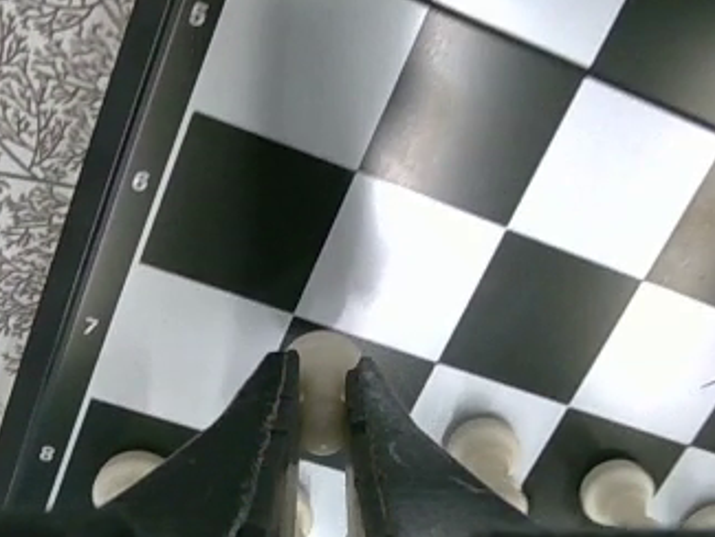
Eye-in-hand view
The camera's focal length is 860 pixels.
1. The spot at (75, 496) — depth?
about 180 mm
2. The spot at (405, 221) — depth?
about 163 mm
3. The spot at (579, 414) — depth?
about 186 mm
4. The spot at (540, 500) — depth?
about 195 mm
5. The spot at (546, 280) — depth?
about 172 mm
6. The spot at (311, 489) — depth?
about 187 mm
